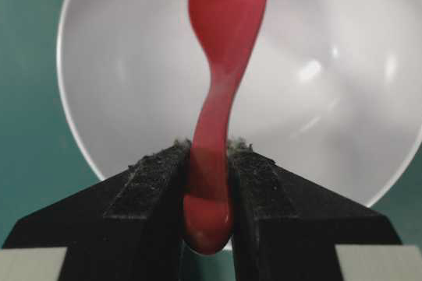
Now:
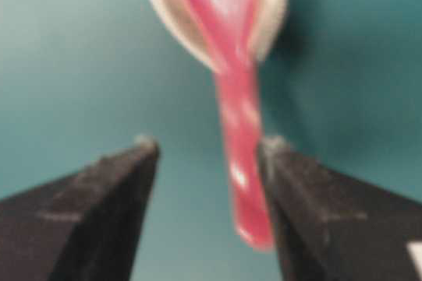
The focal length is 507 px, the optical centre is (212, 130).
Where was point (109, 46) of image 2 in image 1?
out of view
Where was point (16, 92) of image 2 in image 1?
out of view
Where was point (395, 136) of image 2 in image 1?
out of view
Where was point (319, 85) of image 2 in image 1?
out of view
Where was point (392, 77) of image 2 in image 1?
out of view
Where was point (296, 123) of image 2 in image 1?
out of view
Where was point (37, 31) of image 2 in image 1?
out of view
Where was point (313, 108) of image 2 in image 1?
out of view
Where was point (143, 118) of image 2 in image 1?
out of view
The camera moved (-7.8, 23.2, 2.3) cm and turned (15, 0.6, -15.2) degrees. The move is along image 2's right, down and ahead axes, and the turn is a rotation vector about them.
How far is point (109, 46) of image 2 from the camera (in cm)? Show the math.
In image 1: out of view, so can't triangulate
Depth ≈ 25.5 cm
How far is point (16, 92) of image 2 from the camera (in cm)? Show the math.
In image 1: out of view, so can't triangulate
Depth ≈ 26.3 cm
